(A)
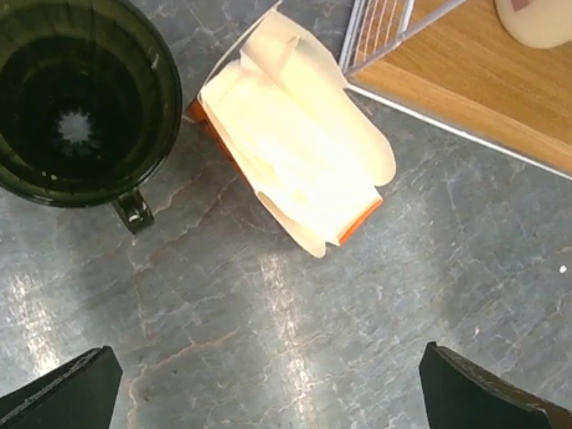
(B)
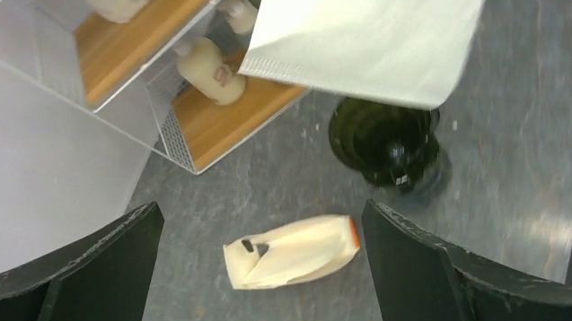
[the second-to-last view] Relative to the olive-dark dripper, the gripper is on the right.
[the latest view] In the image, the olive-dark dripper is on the right.
